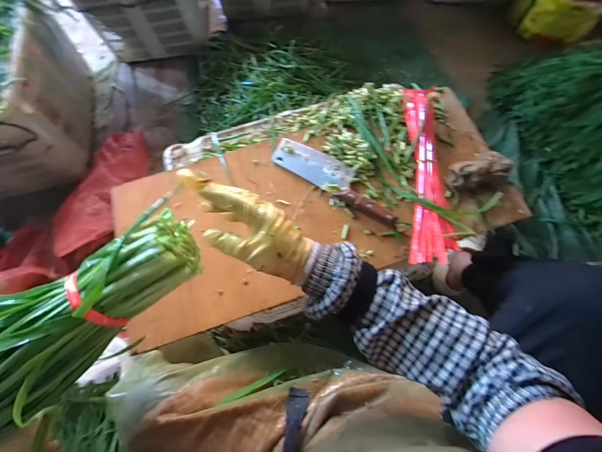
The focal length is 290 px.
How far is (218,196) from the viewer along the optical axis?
0.311 meters

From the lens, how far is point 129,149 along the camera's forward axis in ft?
3.421

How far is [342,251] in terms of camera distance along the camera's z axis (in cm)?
32.7

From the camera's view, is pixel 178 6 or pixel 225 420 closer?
pixel 225 420

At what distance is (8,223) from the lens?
1.060m

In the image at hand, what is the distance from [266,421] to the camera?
41.1cm

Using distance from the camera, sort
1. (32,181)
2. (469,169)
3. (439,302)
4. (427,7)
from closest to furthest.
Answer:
(439,302) < (469,169) < (32,181) < (427,7)

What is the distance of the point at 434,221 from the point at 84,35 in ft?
5.658

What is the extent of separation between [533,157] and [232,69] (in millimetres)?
1083

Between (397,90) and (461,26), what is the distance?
888mm

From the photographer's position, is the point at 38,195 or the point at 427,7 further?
the point at 427,7

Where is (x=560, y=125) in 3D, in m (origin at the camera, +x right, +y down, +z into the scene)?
(0.763, -0.295, 0.846)

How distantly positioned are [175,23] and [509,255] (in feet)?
4.642

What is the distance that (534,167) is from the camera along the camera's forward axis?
91.7 centimetres

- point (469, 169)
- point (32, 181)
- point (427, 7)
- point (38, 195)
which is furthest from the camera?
point (427, 7)

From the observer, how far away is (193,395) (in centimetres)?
38.8

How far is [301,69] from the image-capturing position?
3.337 feet

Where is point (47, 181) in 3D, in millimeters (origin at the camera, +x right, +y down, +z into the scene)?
(-877, -153, 995)

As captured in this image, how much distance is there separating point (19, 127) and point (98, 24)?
54.6 cm

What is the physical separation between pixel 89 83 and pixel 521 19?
171.0 centimetres

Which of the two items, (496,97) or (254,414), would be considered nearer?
(254,414)

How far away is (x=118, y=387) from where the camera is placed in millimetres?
406

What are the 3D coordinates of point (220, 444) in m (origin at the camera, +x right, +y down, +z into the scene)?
(-0.103, 0.279, 0.366)
